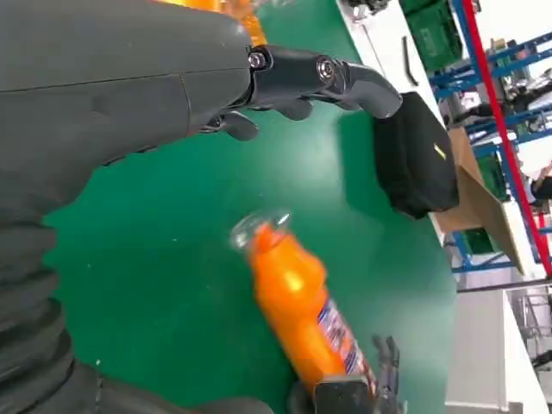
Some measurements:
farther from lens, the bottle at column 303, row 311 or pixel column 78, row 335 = The bottle at column 303, row 311
